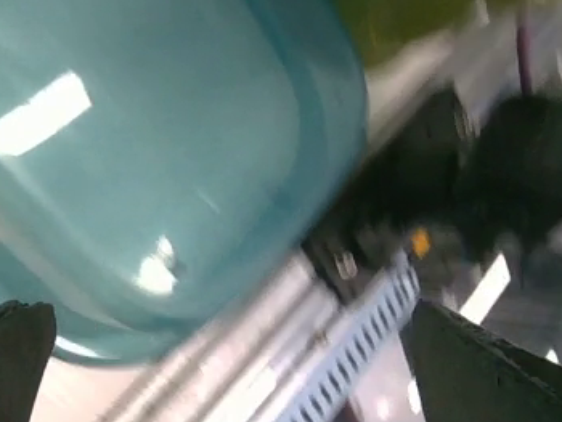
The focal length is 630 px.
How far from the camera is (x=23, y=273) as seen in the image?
0.31 meters

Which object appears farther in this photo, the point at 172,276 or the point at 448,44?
the point at 448,44

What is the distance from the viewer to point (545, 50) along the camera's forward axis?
615 millimetres

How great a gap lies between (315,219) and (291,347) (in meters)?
0.09

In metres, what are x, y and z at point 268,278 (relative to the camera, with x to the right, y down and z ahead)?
(-0.009, 0.044, 0.413)

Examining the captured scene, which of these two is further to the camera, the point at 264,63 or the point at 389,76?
the point at 389,76

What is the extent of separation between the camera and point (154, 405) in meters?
0.36

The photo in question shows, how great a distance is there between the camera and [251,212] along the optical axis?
0.40m

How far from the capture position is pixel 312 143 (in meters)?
0.43

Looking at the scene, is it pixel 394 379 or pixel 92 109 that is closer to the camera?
pixel 92 109

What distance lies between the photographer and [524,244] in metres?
0.39

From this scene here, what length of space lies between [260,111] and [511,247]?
178mm

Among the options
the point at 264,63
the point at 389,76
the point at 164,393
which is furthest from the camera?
the point at 389,76

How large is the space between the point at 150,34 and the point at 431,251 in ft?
0.91

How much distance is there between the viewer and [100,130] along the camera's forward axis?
33.8 cm

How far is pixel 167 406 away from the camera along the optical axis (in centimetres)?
36.4

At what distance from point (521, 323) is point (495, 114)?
27.9cm

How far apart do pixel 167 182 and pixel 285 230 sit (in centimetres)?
8.9

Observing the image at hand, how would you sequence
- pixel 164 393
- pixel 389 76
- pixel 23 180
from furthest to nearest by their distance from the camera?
pixel 389 76
pixel 164 393
pixel 23 180

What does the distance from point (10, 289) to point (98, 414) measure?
0.09m

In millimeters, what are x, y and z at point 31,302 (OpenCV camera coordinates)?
(-129, 47, 313)

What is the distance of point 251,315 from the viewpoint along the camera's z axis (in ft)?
1.32

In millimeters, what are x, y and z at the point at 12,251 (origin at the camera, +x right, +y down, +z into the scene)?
(-136, 20, 307)
